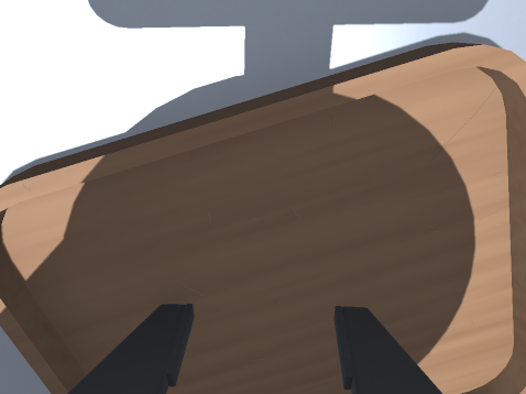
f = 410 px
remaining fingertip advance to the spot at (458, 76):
16 mm
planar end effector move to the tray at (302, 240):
Right 9 mm and up 13 mm
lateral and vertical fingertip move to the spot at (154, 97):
Left 21 mm and up 45 mm
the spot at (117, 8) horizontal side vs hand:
Left
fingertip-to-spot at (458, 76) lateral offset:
Right 39 mm
